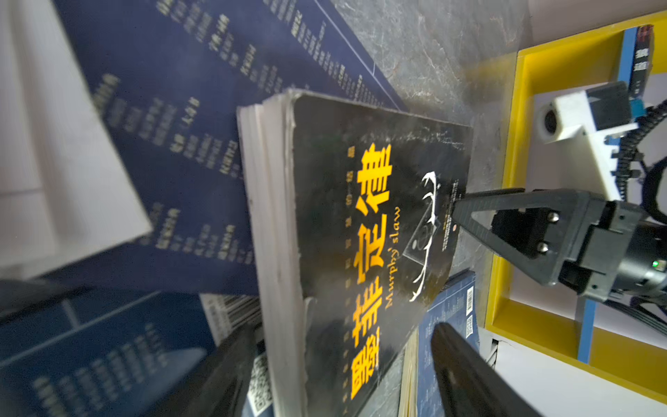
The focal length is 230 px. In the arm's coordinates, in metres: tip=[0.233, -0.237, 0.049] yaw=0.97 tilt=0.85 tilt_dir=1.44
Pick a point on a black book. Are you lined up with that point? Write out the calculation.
Black book: pixel (357, 172)
Going straight down, the gripper lands at: (332, 339)
Offset right in the image ≈ 0.010 m
Offset up in the image ≈ 0.063 m
Image right, in the arm's axes = (cos(yaw), sin(yaw)) = (cos(0.97), sin(0.97)) = (0.565, 0.825)
Image up, in the arm's axes = (-sin(yaw), cos(yaw)) = (-0.825, 0.565)
Move = offset right * image right + offset up * image up = 0.010 * (0.565, 0.825) + 0.063 * (-0.825, 0.565) = (-0.046, 0.044) m
Goal = tip + move = (0.233, -0.237) + (-0.046, 0.044) = (0.187, -0.193) m
Distance to move = sqrt((-0.046)^2 + 0.044^2) = 0.064 m
Lined up (within 0.02 m)? 0.064 >= 0.02, so no
